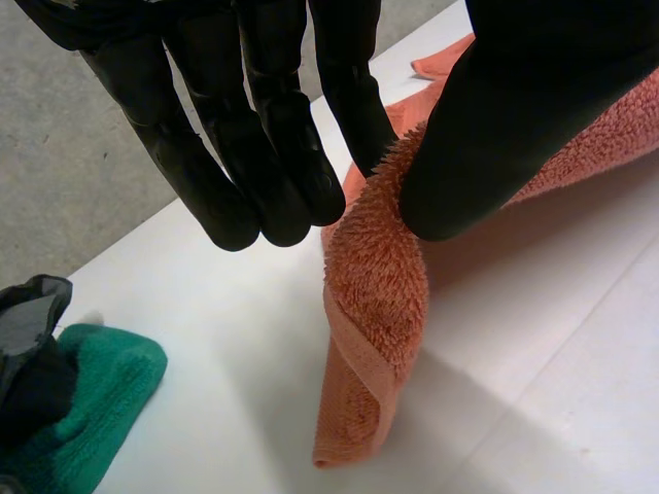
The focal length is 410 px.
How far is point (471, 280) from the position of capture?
0.209 metres

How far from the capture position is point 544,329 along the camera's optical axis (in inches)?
6.82

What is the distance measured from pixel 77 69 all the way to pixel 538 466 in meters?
0.599

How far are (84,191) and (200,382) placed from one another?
408 millimetres

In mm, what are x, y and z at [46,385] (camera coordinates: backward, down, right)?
(-246, 83, -175)

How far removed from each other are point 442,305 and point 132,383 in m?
0.191

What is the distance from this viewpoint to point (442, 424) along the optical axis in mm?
163

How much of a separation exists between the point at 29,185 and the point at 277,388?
1.555 feet

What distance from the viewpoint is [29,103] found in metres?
0.477

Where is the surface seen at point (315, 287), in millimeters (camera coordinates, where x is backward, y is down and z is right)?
(-271, 25, -10)

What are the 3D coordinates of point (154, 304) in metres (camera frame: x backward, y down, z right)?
(-0.355, 0.047, -0.155)

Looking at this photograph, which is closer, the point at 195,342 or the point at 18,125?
the point at 195,342

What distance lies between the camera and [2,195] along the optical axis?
48.9 centimetres

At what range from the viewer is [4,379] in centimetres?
20.3

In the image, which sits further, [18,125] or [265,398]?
[18,125]

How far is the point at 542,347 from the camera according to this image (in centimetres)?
16.8

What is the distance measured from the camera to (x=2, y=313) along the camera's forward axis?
0.271m

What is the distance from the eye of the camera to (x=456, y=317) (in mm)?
196

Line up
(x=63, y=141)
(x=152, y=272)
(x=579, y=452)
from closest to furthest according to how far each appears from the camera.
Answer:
(x=579, y=452)
(x=152, y=272)
(x=63, y=141)

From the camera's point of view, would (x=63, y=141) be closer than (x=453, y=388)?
No

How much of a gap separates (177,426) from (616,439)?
20.9 cm

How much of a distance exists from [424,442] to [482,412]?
0.026m

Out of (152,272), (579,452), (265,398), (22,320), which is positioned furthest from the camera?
(152,272)
